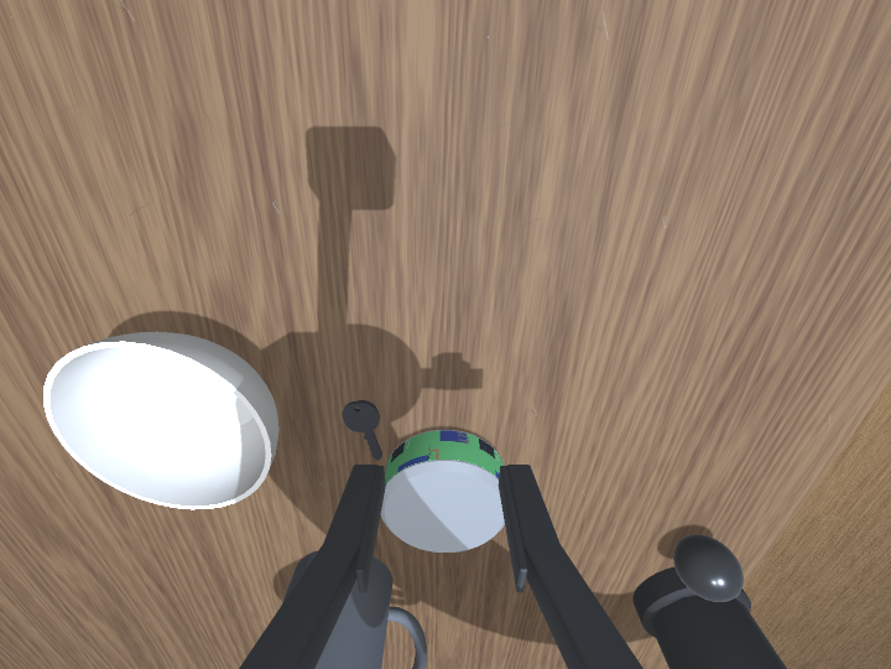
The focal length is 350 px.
**Question:** How much space is there between your fingertips and the mug in millimeters? Leave out the unit.
**Answer:** 220

**Question:** How far to the left or right of where the gripper is pointing is the ball in millimeters? Leave out the unit. Positive means right.
**Answer:** 190

**Question:** in gripper-cam coordinates, is the ball an up move or a down move?
**Answer:** down

